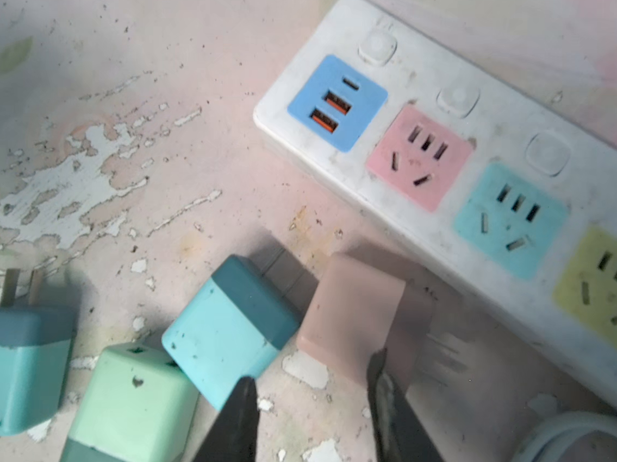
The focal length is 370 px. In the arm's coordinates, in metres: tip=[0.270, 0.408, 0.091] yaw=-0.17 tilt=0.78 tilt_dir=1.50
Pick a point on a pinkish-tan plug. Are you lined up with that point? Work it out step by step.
Pinkish-tan plug: at (349, 307)
Where the gripper would land if it went straight down: (319, 365)
Offset right in the image ≈ 0.012 m
Offset up in the image ≈ 0.019 m
Image right, in the arm's axes = (cos(yaw), sin(yaw)) = (cos(-0.17), sin(-0.17)) = (0.986, -0.169)
Image up, in the arm's axes = (-sin(yaw), cos(yaw)) = (0.169, 0.986)
Move = offset right × image right + offset up × image up = 0.012 × (0.986, -0.169) + 0.019 × (0.169, 0.986) = (0.015, 0.017) m
Target = tip + move = (0.270, 0.408) + (0.015, 0.017) = (0.285, 0.425) m
Length of the move = √(0.015² + 0.017²) = 0.023 m
Lined up (within 0.02 m)? 0.023 ≥ 0.02, so no
